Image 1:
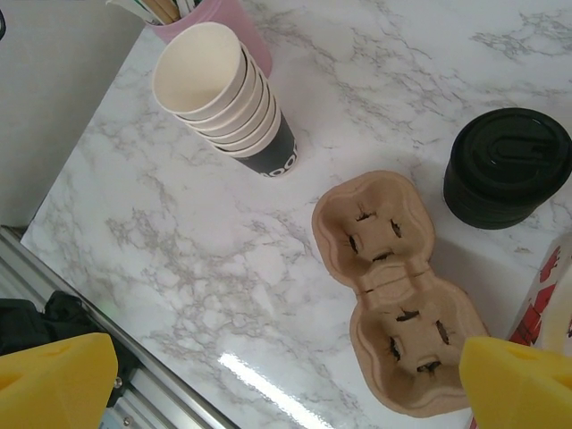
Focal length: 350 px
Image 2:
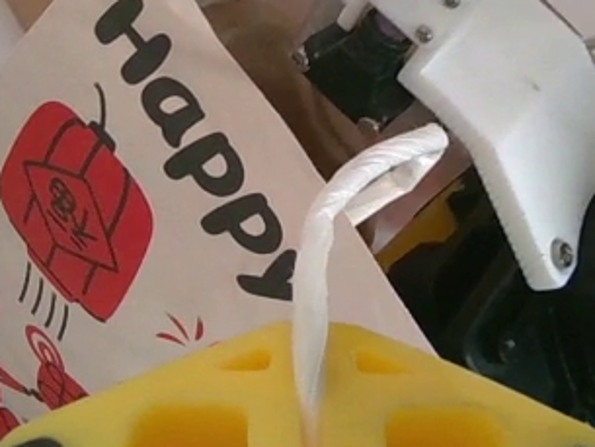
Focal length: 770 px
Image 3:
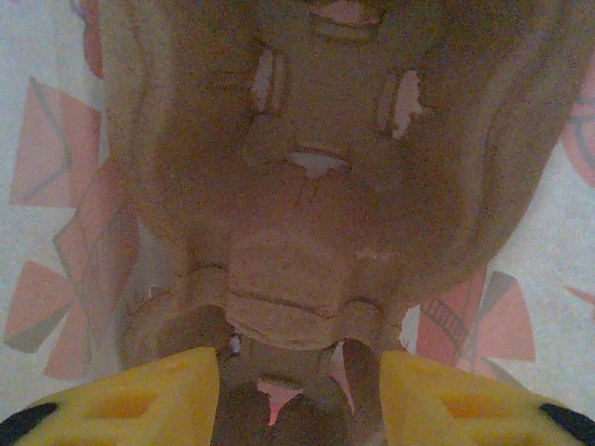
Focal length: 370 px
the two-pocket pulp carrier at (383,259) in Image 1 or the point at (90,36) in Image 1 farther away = the point at (90,36) in Image 1
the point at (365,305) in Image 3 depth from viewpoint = 9.3 cm
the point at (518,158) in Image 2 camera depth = 14.8 cm
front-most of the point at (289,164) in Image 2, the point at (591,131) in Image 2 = the point at (289,164) in Image 2
